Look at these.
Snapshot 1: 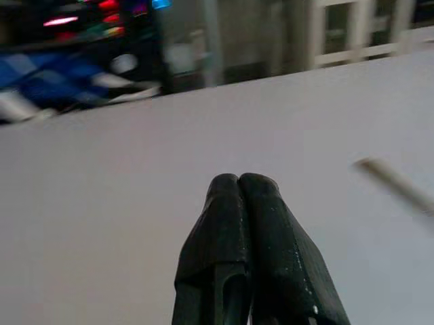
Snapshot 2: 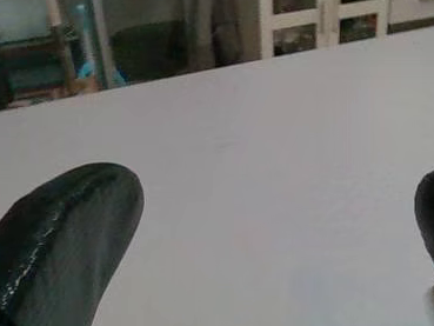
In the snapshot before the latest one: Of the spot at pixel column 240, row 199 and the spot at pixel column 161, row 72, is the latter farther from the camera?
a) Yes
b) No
a)

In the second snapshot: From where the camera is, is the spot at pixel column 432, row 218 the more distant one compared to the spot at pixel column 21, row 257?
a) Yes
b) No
a)

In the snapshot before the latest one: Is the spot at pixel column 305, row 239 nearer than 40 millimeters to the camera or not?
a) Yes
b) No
b)

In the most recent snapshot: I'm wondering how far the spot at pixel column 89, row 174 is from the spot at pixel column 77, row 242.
16 millimeters

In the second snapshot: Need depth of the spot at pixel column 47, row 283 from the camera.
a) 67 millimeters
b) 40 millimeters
a)

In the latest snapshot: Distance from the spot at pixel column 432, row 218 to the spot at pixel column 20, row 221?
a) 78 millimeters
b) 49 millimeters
a)

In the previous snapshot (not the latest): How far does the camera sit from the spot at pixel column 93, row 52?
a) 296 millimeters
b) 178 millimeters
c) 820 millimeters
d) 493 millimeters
c)

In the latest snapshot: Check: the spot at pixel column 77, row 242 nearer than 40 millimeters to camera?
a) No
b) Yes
a)

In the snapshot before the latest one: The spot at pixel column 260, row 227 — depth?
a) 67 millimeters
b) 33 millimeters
a)

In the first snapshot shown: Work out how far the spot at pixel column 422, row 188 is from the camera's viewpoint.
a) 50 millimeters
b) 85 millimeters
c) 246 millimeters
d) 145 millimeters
c)

